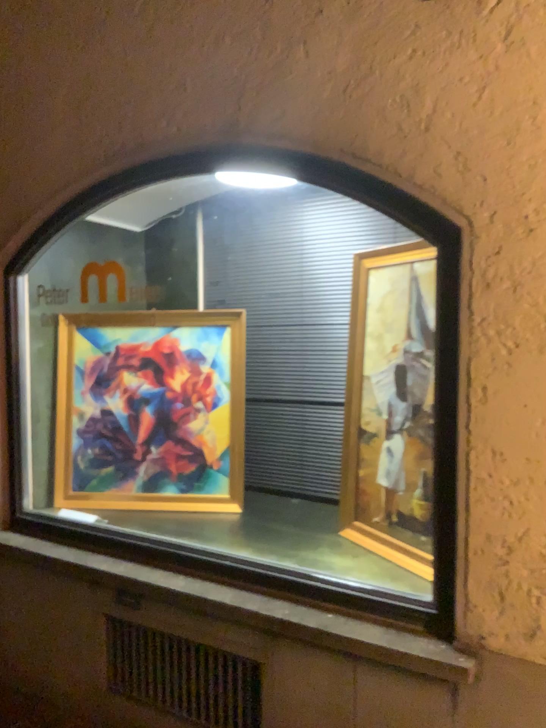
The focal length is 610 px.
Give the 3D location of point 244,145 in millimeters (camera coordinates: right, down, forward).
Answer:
(-86, -662, 1927)

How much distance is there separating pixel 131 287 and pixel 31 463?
1061mm

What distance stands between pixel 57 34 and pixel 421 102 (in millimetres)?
1506

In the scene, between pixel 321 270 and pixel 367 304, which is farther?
pixel 321 270

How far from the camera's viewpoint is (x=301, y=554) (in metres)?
2.13

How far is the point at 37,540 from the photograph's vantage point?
2.48m

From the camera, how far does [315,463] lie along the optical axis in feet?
9.59

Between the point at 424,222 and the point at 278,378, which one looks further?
the point at 278,378

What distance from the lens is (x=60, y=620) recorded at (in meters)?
2.44

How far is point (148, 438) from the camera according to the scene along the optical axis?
9.31 feet

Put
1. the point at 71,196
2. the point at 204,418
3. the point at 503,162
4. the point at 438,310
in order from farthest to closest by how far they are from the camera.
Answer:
the point at 204,418 → the point at 71,196 → the point at 438,310 → the point at 503,162

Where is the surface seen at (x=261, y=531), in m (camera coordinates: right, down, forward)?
(-0.04, 0.69, 2.41)

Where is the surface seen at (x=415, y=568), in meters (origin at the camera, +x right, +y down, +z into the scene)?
(0.48, 0.71, 2.04)

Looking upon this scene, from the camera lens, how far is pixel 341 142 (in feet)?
5.80

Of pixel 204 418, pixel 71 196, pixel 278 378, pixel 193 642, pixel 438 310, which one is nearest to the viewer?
pixel 438 310

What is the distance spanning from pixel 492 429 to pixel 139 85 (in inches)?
64.2

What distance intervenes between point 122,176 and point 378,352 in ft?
3.73

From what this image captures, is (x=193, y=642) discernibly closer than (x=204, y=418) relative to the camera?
Yes

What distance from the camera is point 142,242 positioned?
335 cm

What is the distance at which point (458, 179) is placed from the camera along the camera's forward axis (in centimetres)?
160

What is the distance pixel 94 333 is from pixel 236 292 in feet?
2.41

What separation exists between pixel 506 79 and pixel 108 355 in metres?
2.02

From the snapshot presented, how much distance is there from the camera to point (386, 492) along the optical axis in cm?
228
